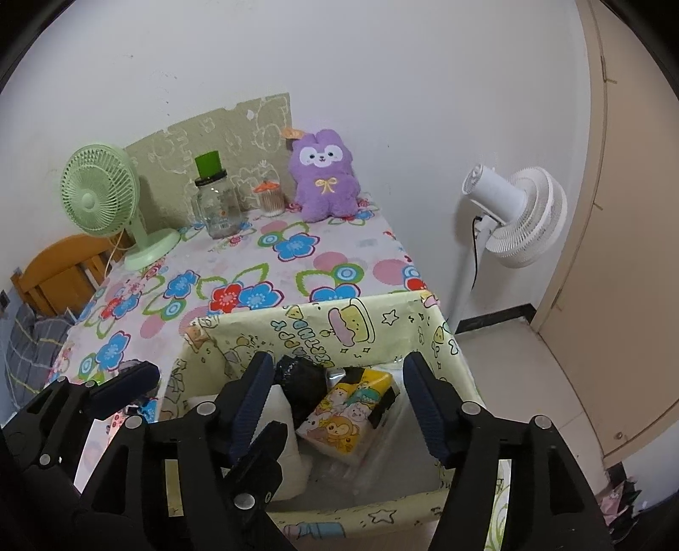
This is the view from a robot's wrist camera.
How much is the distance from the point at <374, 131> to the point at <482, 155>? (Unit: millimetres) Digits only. 336
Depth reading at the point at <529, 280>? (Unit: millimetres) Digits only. 970
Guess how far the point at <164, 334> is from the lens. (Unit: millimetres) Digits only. 319
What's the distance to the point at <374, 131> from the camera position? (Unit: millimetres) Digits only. 551
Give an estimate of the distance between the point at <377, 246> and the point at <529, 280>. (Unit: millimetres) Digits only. 980
